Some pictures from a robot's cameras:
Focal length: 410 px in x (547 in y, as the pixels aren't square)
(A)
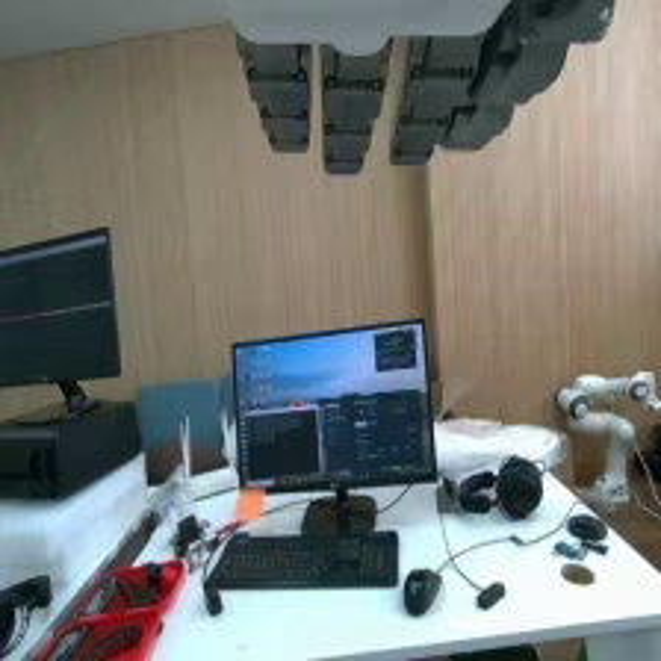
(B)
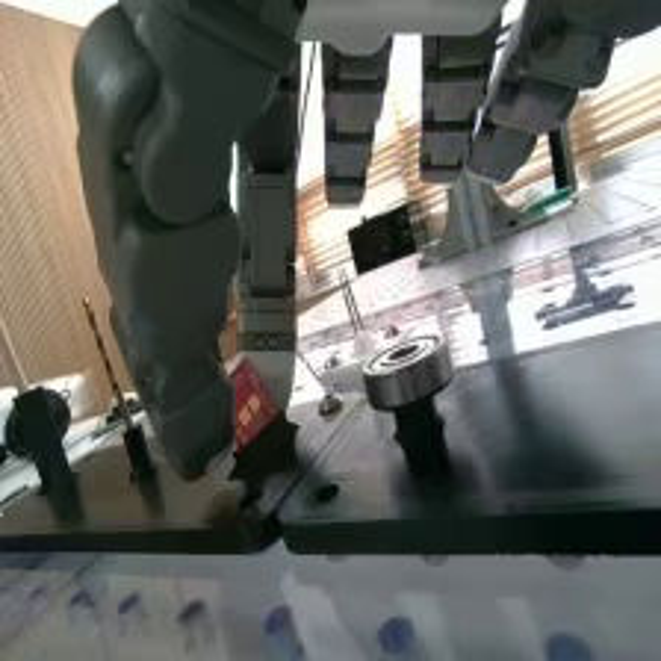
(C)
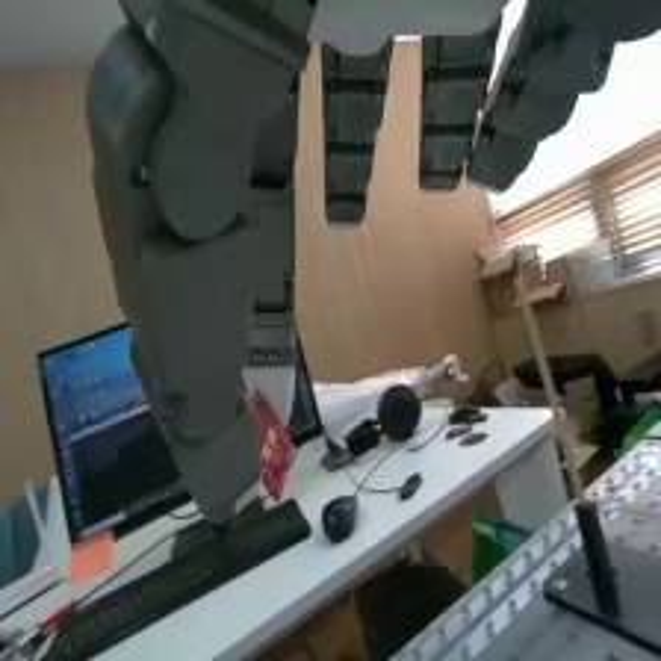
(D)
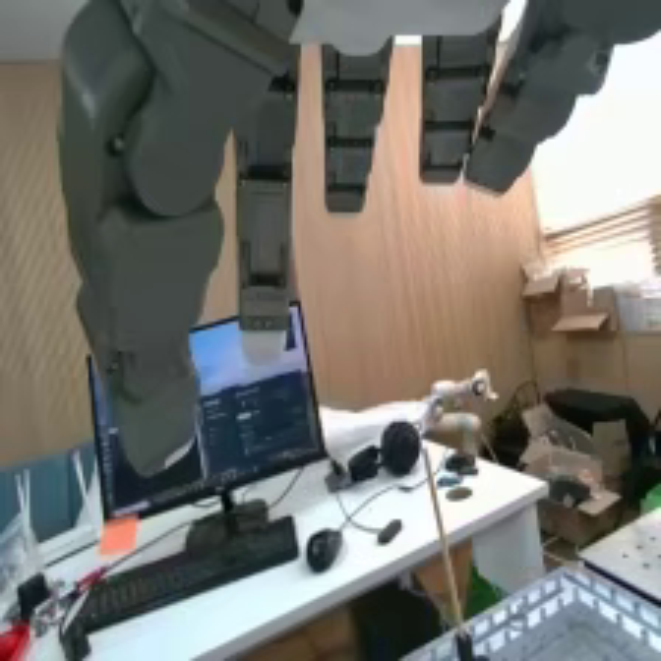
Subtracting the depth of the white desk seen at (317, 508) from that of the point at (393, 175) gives two hundred two centimetres.
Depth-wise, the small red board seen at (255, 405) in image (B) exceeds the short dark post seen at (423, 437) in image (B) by three centimetres.
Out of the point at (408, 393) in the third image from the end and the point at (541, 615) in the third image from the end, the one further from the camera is the point at (408, 393) in the third image from the end.
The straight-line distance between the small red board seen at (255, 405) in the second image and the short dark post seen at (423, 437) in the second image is six centimetres.
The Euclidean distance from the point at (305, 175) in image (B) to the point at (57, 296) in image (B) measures one hundred seventy-three centimetres.
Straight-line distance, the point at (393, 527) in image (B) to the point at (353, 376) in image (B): twelve centimetres.
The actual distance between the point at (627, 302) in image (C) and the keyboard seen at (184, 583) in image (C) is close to two hundred eighty-nine centimetres.
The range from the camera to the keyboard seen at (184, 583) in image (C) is sixty-six centimetres.
